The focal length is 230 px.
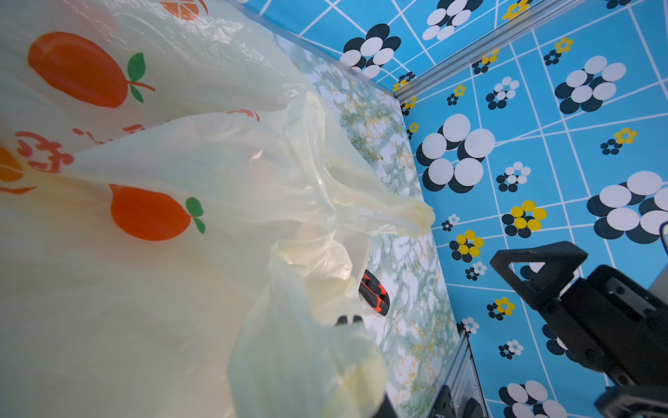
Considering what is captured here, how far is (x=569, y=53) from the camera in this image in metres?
0.543

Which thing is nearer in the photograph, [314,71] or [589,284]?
[589,284]

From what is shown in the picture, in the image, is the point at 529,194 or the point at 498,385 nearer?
the point at 529,194

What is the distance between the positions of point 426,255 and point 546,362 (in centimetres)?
39.6

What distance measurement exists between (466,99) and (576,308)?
0.614 meters

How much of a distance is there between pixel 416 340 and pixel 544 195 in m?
0.458

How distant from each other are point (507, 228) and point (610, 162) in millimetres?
245

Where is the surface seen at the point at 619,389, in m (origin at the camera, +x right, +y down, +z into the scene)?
(0.175, 0.120, 0.151)

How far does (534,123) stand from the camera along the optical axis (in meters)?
0.590

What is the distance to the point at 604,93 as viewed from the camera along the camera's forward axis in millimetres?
513

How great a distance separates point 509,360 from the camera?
658 mm

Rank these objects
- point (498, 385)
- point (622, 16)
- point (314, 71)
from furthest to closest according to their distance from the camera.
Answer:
point (498, 385), point (622, 16), point (314, 71)

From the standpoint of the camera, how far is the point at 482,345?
695mm

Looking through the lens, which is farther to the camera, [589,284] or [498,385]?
[498,385]

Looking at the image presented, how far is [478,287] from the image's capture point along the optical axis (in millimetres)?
692

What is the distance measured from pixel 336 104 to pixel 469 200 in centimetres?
47.7

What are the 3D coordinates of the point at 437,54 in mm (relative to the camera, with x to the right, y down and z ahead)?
(243, -356, 643)

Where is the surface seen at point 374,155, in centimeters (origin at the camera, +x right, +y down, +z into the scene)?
(6.0, -8.4, 54.8)

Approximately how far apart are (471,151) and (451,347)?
509mm

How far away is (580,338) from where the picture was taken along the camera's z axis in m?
0.184

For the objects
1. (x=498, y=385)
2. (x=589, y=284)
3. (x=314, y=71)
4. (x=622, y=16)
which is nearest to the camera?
(x=589, y=284)

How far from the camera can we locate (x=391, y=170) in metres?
0.598

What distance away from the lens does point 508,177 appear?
0.630 meters
